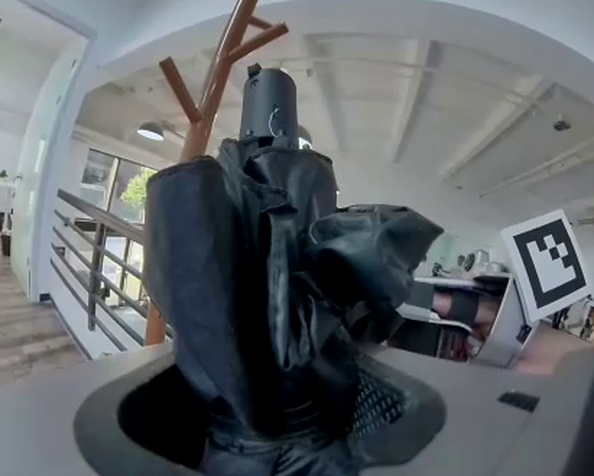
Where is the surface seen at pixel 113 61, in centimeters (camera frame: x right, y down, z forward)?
(-145.7, -148.6, 111.1)

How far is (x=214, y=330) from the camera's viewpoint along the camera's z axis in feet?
0.20

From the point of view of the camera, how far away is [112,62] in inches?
44.54

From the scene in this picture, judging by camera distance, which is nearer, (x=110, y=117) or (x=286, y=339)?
(x=286, y=339)

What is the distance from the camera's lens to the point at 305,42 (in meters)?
2.50

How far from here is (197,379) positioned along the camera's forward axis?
0.07 meters

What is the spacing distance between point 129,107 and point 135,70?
3.60 m

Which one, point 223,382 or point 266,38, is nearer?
point 223,382

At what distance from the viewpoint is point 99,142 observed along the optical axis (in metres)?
3.31

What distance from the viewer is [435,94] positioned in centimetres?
294.6

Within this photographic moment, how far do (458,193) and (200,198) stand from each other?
637.7cm

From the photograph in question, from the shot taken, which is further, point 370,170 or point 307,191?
point 370,170

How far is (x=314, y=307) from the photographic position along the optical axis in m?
0.08

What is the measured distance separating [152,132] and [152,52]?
321.1cm

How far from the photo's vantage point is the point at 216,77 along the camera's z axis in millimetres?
258

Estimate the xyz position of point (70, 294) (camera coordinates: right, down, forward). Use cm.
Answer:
(-199.6, 53.2, 131.0)

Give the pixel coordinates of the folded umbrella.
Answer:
(265, 271)

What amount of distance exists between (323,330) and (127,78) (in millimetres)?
5499
